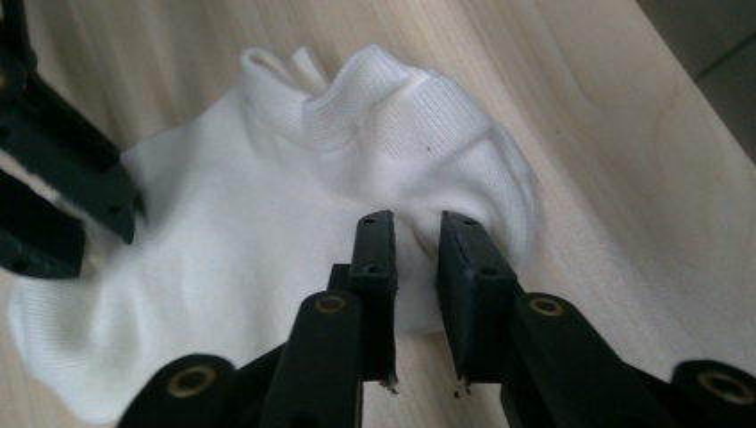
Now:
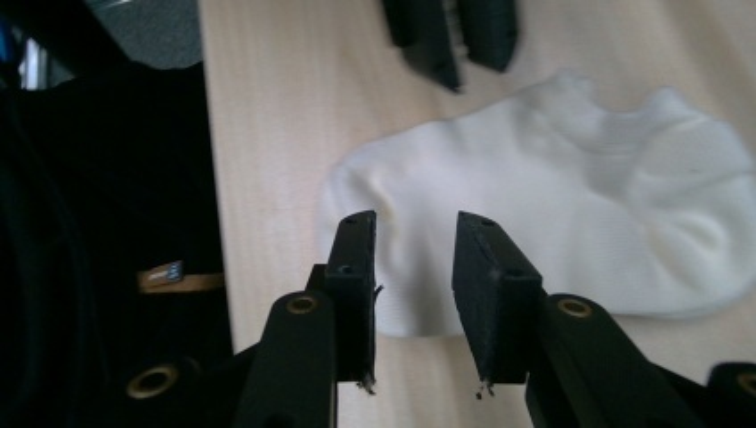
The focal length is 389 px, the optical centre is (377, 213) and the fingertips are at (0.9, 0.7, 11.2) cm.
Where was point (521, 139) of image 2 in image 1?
[252, 143]
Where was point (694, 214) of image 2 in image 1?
[449, 197]
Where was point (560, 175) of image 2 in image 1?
[298, 181]
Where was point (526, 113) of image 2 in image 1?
[246, 110]
